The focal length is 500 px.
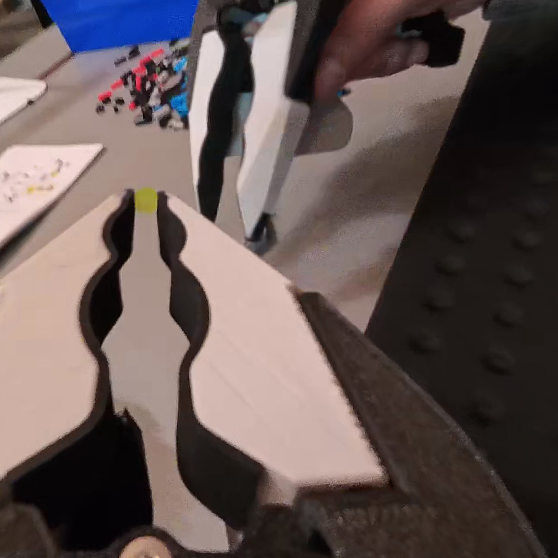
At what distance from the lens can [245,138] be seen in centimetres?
22.8

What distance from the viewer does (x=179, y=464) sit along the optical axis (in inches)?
3.25

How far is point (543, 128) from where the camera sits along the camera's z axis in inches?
11.73

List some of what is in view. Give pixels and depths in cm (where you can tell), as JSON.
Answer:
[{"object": "grey table", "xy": [331, 248], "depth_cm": 29.1}, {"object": "black studded mat", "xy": [555, 293], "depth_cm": 22.5}, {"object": "small yellow-green pin", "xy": [145, 200]}]

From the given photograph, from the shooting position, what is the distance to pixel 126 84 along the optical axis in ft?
1.673

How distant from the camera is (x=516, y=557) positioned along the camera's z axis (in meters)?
0.067

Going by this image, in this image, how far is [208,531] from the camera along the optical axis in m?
0.196

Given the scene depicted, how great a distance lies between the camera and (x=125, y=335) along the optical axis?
267 millimetres

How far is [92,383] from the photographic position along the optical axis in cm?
7.3

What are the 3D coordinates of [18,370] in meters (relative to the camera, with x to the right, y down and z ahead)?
(-0.041, 0.015, 0.072)

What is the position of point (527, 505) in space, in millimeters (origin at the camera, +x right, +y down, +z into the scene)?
(67, 65, 174)
